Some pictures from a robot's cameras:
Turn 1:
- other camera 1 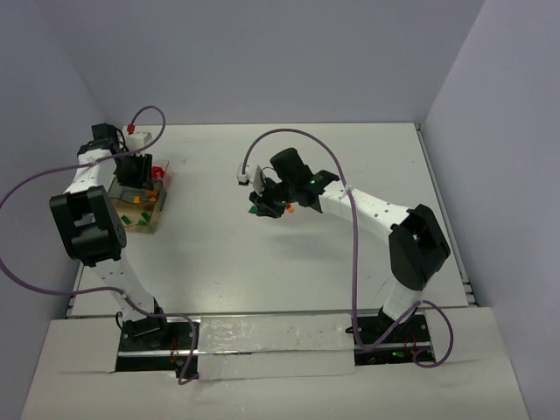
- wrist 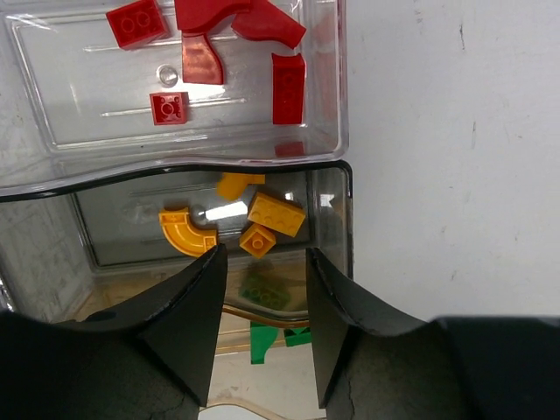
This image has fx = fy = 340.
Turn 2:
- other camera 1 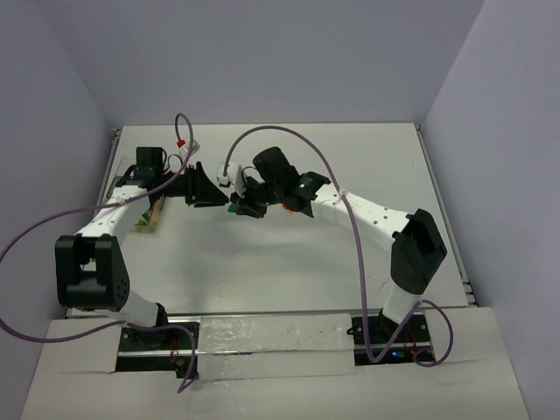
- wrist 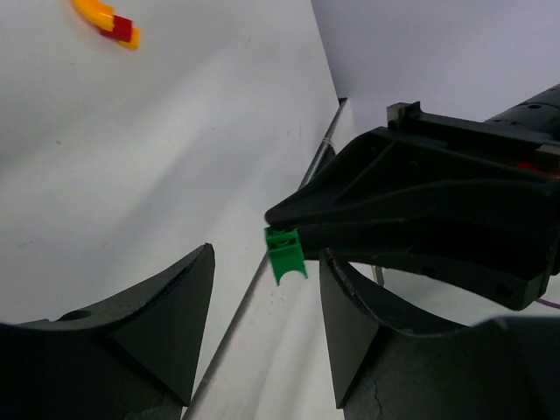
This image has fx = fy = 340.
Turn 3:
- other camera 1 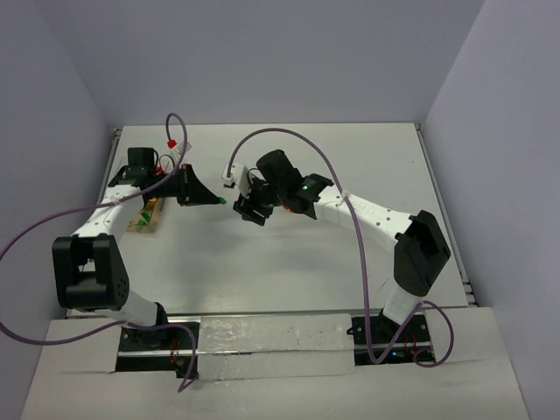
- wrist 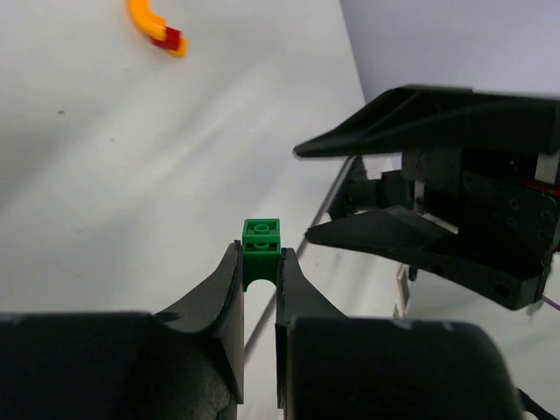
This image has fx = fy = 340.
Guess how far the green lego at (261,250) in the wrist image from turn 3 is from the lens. Somewhere near 135 mm.
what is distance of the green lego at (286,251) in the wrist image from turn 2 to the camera The camera is 163 mm from the green lego at (286,251) in the wrist image from turn 2.
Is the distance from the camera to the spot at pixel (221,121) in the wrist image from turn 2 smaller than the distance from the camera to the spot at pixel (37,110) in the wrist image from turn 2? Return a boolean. False
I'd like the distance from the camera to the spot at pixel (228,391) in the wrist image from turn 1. I'd estimate 273 mm.
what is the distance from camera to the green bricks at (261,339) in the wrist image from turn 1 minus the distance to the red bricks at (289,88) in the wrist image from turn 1 By about 57 mm.
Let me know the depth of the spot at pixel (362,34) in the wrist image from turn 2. 721 mm from the camera.
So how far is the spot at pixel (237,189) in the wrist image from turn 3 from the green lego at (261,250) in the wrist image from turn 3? Roughly 275 mm in a straight line.
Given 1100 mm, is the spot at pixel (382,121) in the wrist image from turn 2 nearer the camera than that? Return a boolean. True
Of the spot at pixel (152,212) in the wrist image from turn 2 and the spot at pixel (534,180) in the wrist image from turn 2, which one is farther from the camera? The spot at pixel (152,212) in the wrist image from turn 2 is the farther one.
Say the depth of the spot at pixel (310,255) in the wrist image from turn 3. About 546 mm.
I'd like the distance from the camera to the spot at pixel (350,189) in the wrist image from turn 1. Approximately 146 mm.
